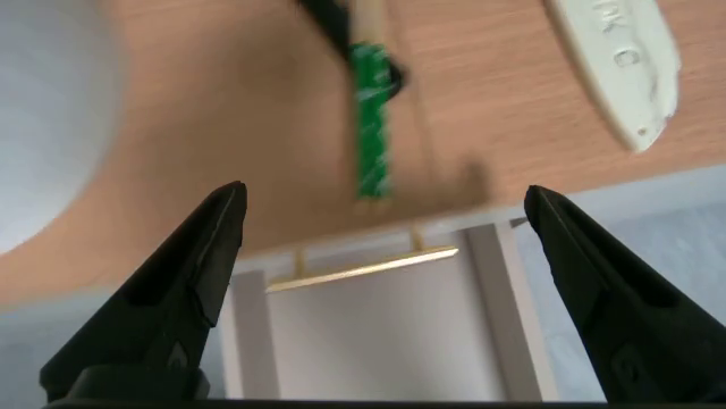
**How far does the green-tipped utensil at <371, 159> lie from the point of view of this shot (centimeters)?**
17.7 centimeters.

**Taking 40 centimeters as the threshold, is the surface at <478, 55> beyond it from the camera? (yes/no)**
no

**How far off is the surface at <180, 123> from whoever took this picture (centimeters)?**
Depth: 19.5 centimeters.

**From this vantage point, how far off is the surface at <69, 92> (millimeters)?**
That's 165 millimeters.

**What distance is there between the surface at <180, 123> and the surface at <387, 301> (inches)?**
I'd say 17.1 inches.

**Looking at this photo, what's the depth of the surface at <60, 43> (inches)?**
Roughly 6.4 inches.

